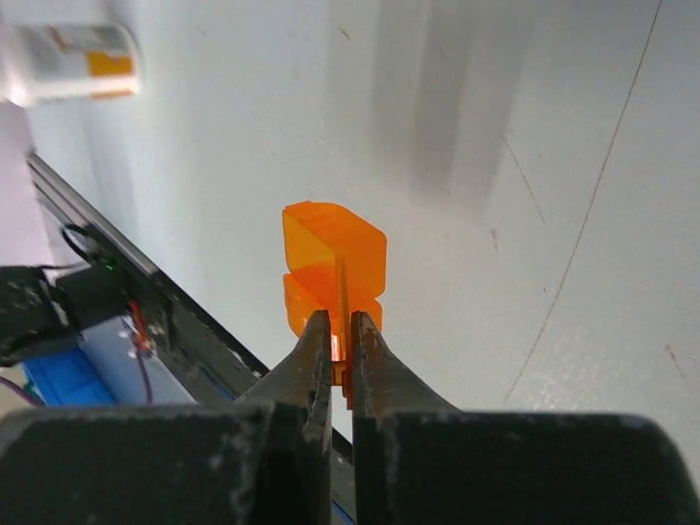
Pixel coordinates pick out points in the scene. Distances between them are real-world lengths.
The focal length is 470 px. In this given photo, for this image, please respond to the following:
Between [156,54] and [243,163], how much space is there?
11.1 cm

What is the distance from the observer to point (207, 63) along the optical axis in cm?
28.3

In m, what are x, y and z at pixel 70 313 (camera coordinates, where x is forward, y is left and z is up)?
(0.459, 0.276, -0.050)

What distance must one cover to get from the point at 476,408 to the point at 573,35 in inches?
6.32

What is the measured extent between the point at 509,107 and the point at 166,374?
47.8cm

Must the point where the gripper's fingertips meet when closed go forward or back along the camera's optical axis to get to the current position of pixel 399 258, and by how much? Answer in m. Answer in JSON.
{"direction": "forward", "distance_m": 0.077}

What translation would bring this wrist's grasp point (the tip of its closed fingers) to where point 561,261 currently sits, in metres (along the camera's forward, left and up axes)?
(0.021, -0.078, 0.018)

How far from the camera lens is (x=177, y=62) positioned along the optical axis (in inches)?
12.06

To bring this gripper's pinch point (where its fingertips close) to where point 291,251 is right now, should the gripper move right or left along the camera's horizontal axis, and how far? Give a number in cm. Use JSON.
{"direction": "left", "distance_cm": 1.9}

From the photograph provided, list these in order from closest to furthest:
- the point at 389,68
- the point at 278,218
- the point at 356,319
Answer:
the point at 356,319, the point at 389,68, the point at 278,218

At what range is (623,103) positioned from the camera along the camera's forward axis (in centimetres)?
14.1

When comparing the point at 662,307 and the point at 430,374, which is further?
the point at 430,374

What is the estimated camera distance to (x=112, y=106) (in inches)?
15.89

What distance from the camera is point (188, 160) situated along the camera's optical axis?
0.338 meters

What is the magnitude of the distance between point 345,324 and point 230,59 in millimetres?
203

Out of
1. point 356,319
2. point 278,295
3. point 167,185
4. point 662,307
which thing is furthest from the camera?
point 167,185

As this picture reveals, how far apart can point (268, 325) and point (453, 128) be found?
0.679ft

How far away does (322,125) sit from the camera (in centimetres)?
23.3

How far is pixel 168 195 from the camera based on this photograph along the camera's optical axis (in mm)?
380

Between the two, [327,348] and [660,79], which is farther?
[660,79]

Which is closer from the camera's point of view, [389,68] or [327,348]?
[327,348]

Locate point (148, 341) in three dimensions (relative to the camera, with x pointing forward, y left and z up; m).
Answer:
(0.528, 0.229, -0.090)

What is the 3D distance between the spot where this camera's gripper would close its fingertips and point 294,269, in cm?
2.8

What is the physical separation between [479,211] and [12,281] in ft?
1.432

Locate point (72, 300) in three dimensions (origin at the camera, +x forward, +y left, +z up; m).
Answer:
(0.462, 0.276, -0.037)

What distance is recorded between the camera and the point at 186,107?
318 millimetres

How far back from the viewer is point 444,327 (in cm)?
22.1
